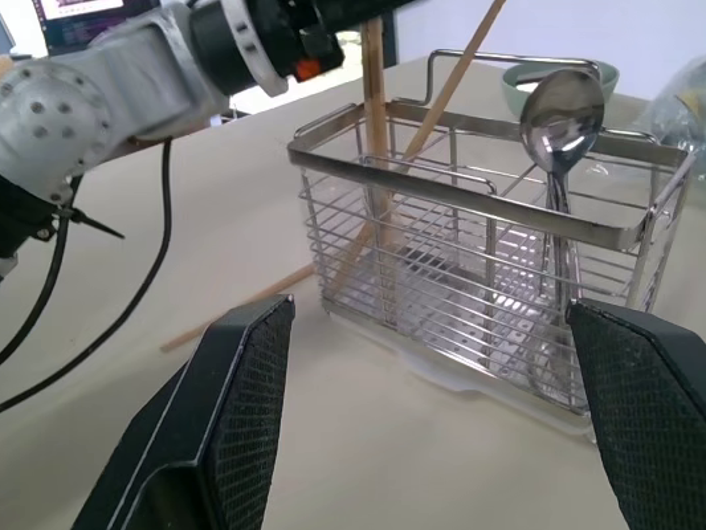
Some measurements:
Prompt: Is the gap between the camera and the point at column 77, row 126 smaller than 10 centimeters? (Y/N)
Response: N

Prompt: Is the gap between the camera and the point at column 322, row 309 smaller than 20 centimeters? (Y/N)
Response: N

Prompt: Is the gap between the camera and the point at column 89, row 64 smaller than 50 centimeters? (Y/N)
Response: Y

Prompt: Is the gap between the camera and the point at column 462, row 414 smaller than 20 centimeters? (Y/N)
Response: N

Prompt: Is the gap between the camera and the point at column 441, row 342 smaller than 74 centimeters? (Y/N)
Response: Y

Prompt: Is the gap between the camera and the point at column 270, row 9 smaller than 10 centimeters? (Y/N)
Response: N

